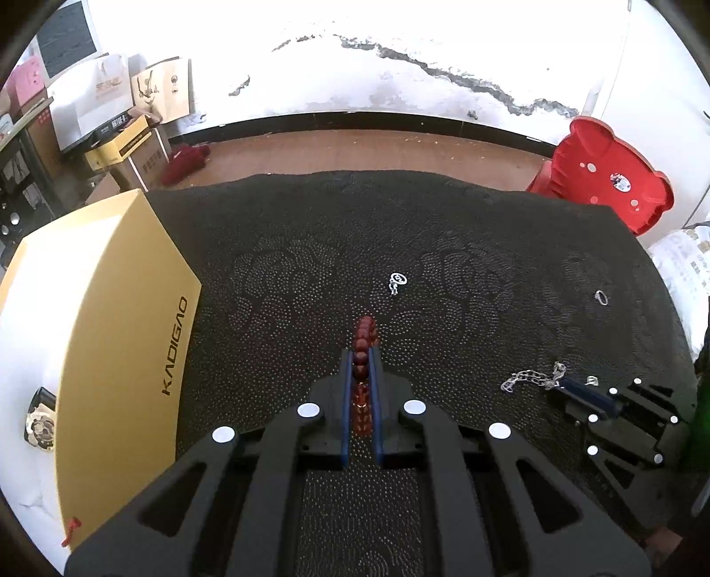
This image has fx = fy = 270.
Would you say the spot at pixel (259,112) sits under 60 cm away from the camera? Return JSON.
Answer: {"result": false}
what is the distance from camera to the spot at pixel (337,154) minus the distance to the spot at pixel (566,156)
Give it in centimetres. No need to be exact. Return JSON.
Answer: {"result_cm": 68}
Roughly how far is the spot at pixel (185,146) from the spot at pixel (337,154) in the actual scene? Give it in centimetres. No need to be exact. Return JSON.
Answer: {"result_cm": 82}
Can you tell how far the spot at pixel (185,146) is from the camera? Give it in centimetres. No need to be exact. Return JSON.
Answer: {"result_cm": 107}
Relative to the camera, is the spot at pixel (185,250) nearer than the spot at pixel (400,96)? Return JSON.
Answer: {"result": true}
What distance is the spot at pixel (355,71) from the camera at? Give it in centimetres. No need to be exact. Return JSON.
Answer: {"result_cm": 100}
